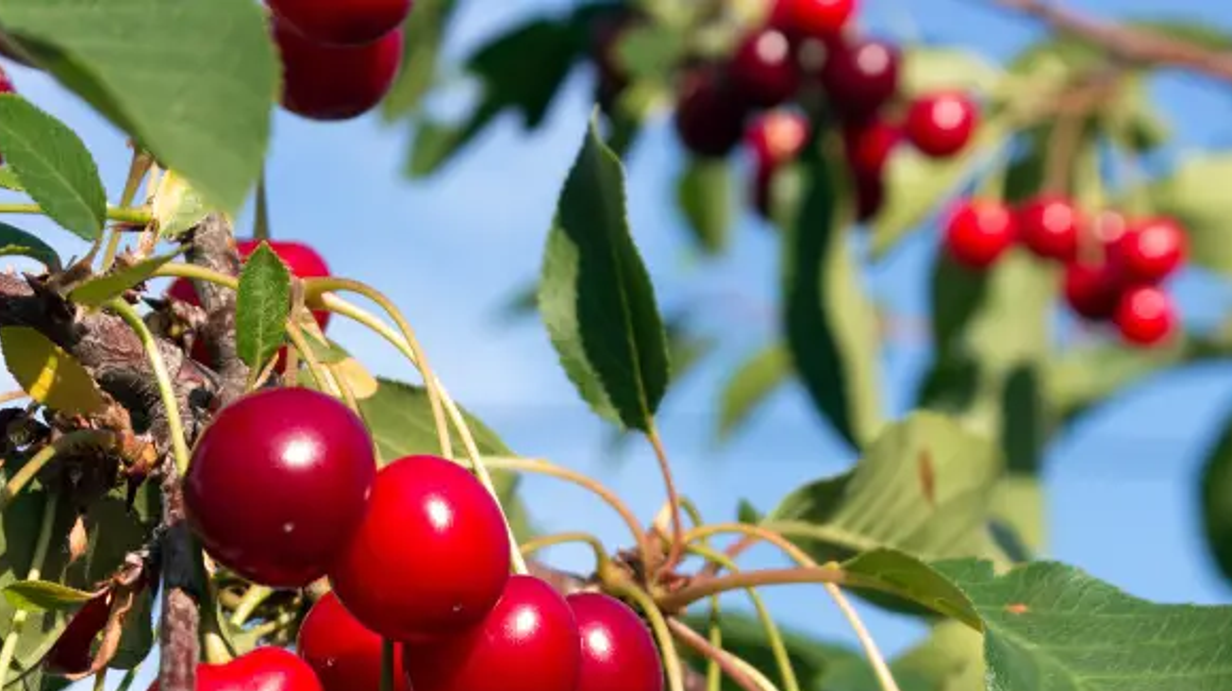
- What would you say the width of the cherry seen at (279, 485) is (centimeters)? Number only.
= 1.8
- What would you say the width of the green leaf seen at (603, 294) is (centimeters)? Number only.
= 1.5
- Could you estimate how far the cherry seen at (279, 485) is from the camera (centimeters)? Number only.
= 27.3
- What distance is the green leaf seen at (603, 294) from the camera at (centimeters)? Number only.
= 38.5
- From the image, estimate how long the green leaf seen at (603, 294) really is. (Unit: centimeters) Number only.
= 4.0
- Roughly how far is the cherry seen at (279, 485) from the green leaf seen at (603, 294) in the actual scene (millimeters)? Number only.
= 122
